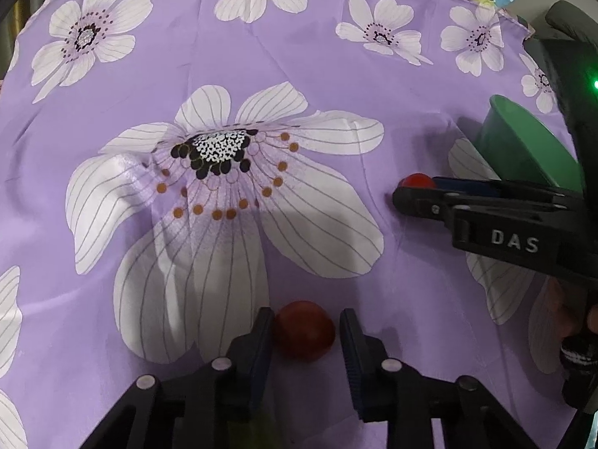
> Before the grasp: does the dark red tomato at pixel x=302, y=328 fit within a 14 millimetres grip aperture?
no
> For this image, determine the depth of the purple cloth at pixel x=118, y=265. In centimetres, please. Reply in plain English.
The depth of the purple cloth at pixel x=118, y=265 is 9.2 centimetres.
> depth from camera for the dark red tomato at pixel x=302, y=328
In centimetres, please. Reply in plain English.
The dark red tomato at pixel x=302, y=328 has a depth from the camera of 10.5 centimetres.
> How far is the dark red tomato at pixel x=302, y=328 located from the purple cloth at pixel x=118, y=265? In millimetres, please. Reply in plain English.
In the real scene, the dark red tomato at pixel x=302, y=328 and the purple cloth at pixel x=118, y=265 are separated by 88 millimetres, point to point.
